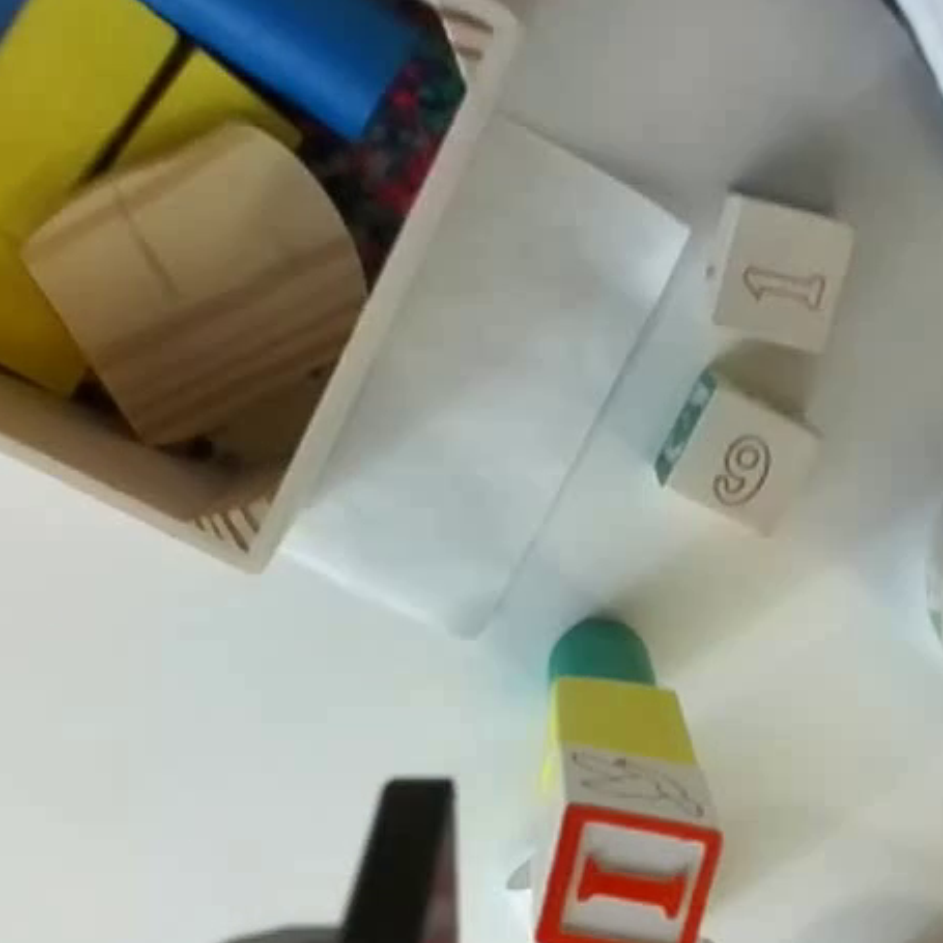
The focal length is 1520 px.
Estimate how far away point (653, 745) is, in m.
0.31
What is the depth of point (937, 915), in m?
0.45
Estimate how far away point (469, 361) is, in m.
0.39
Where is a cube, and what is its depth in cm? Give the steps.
Pixel: (784, 251)
Edge pixels: (761, 341), (791, 207)
Apparent size = sqrt((791 - 761)**2 + (341 - 207)**2) = 137 px
True size ~ 3.1 cm
Depth = focal length * true size / apparent size = 1520 * 3.1 / 137 = 34.4 cm
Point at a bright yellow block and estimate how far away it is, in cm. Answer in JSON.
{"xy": [204, 102], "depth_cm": 34.5}
